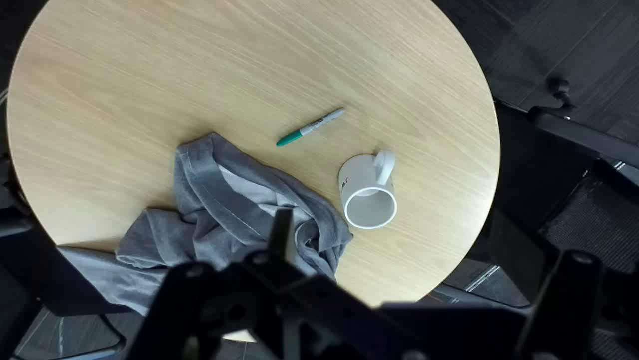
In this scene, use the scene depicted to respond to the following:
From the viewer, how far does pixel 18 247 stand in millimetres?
1101

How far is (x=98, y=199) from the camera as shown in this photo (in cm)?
70.4

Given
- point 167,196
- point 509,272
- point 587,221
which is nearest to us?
point 509,272

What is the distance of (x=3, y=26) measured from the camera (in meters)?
1.309

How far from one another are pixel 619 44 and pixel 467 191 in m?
1.219

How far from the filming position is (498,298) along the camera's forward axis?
223.3 centimetres

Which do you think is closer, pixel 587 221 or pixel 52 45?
pixel 52 45

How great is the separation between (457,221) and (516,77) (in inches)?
39.68

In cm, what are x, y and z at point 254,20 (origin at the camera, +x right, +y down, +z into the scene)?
(-10.1, -23.9, 54.4)

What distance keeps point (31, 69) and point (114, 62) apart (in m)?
0.131

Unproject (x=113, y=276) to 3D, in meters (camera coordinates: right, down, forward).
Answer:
(-0.433, 0.196, 0.759)

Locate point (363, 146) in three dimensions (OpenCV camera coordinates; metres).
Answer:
(0.075, -0.063, 0.665)

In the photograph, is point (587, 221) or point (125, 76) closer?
point (125, 76)

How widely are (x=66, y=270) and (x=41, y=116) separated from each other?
2.427 feet

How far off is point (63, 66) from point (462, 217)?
2.519 ft

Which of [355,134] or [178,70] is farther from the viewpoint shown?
[355,134]

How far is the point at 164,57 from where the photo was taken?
1.872 ft

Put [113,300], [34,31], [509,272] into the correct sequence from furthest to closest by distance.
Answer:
[113,300] → [34,31] → [509,272]

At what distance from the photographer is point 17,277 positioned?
1.165 metres

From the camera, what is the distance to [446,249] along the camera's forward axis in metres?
0.813

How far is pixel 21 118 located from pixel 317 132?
0.496 metres

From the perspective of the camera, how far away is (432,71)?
600 mm

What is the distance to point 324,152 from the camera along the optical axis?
0.669 meters
